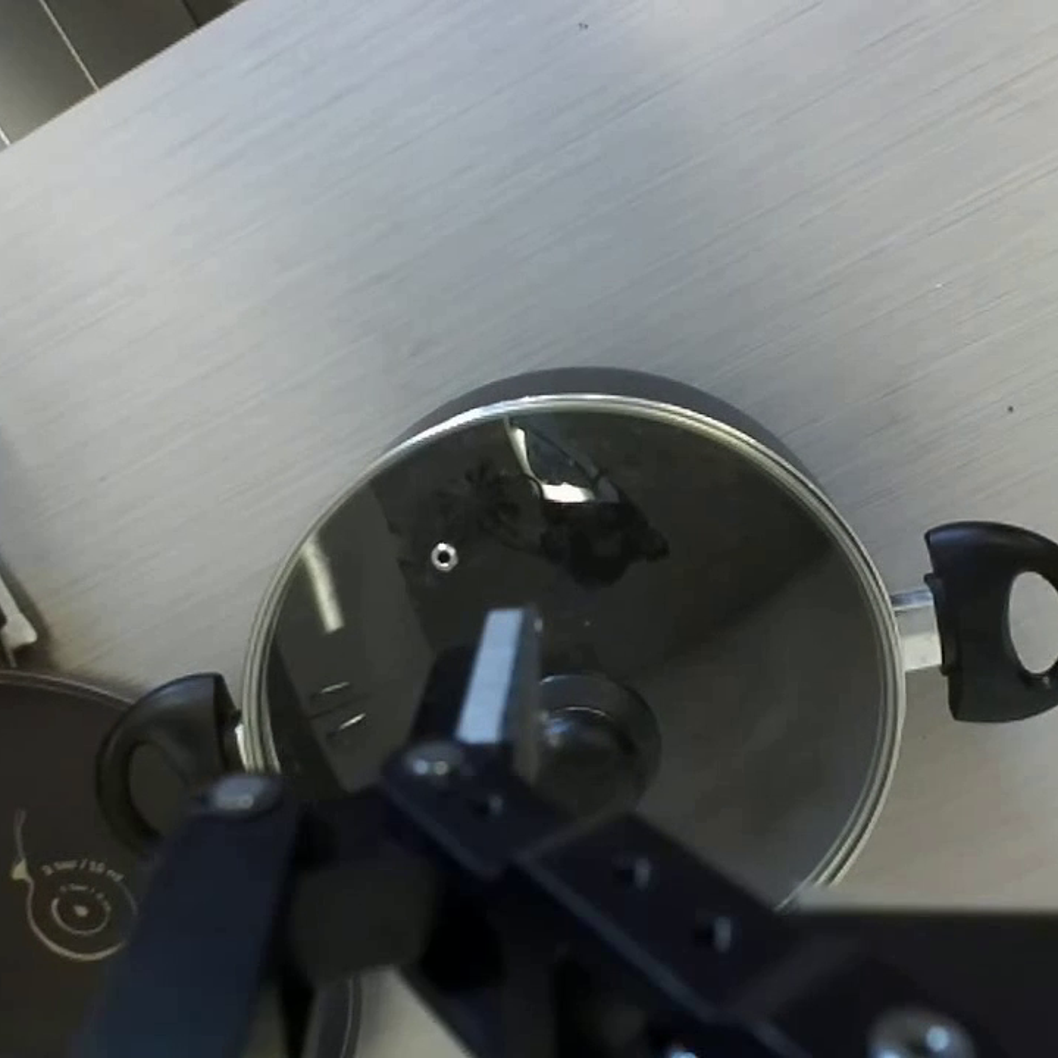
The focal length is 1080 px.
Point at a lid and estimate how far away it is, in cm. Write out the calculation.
Location: (607, 512)
Edge pixels: (303, 542), (899, 698)
Apparent size = sqrt((899 - 303)^2 + (698 - 542)^2) = 616 px
Physical size ≈ 23.1 cm
Distance = focal length * physical size / apparent size = 1080 * 23.1 / 616 = 40.5 cm
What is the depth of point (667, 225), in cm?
46.5
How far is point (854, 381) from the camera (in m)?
0.484
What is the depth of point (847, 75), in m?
0.447
